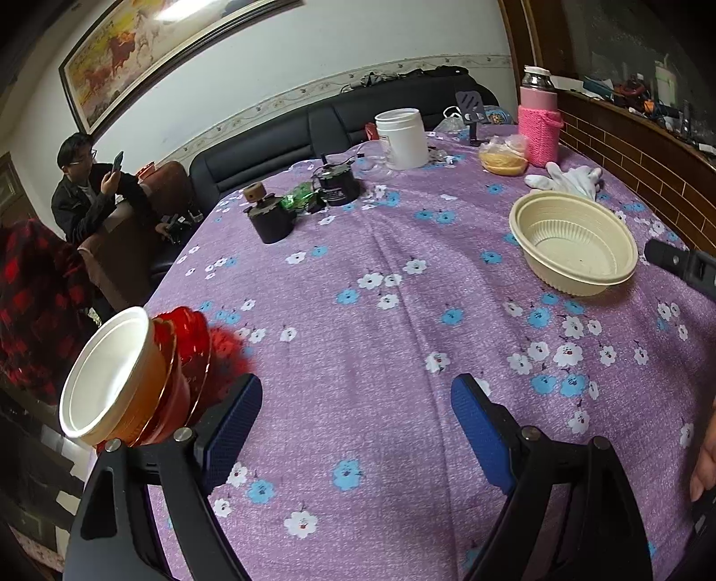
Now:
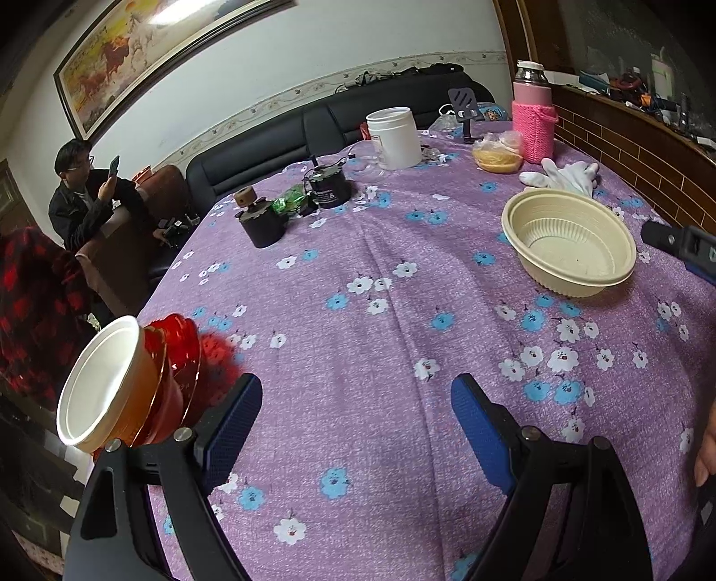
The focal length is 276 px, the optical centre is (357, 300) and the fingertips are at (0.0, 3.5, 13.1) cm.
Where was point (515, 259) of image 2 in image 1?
[521, 259]
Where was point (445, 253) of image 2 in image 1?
[454, 251]
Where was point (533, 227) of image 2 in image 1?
[538, 228]
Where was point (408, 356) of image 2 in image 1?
[419, 350]
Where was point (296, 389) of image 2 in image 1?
[308, 382]
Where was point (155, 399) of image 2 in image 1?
[165, 391]
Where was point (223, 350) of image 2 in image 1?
[232, 344]
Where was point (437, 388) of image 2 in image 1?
[448, 381]
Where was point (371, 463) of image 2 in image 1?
[384, 455]
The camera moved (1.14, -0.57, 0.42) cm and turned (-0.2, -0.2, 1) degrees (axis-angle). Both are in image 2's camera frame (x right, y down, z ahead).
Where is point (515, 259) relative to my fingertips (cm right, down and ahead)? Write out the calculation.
Same point in image 1: (521, 259)
Lens distortion: too large to triangulate
Estimated depth: about 24.8 cm
Right of the camera: about 16.3 cm
Down from the camera: about -4.3 cm
Offset = (right, down, depth) - fingertips = (16.3, -4.3, 24.8) - (0.0, 3.5, 13.1) = (16.3, -7.8, 11.7) cm
Is that point where the fingertips would close? no
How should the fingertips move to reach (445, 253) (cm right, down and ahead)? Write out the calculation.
Same point in image 1: (454, 251)
Lens distortion: small
With the camera's turn undone = (454, 251) rotated by (0.2, 0.2, -1) degrees = (454, 248)
Disparity in x = 454 - 445 = 9 px, too small to triangulate
Estimated depth: about 26.9 cm
Right of the camera: about 9.1 cm
Down from the camera: about -4.9 cm
Offset = (right, down, depth) - fingertips = (9.1, -4.9, 26.9) - (0.0, 3.5, 13.1) = (9.1, -8.4, 13.8) cm
Is that point where the fingertips would close? no
